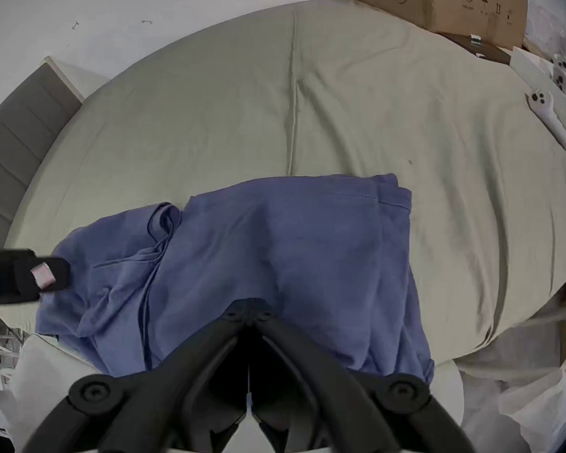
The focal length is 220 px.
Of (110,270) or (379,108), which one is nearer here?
(110,270)

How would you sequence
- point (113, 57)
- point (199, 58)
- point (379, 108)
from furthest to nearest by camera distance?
point (113, 57) → point (199, 58) → point (379, 108)

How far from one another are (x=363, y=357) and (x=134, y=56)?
4.312 feet

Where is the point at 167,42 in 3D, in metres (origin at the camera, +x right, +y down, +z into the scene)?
(-0.506, -0.868, 0.693)

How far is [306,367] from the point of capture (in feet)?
0.208

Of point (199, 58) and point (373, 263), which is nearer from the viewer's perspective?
point (373, 263)

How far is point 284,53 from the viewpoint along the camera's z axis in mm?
349

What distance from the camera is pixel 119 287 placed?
0.582ft

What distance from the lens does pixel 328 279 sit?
0.131 metres

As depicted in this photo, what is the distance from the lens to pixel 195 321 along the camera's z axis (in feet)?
0.502

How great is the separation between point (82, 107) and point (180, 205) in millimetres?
1093

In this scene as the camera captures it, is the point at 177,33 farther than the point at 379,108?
Yes

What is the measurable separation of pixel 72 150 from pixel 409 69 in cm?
82.3

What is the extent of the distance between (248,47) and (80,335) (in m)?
0.620

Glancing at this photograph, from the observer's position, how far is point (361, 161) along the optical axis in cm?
20.5

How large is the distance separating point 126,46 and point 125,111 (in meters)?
0.707

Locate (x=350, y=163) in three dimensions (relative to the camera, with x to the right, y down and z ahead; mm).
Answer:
(67, -60, 206)

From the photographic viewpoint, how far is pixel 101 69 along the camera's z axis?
67.4 centimetres

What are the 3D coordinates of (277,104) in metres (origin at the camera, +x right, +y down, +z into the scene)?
(-0.003, -0.164, 0.271)

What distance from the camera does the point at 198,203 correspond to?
0.667ft

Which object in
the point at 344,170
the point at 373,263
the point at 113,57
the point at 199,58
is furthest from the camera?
the point at 113,57

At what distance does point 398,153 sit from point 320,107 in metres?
0.112

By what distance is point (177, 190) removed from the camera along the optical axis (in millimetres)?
237
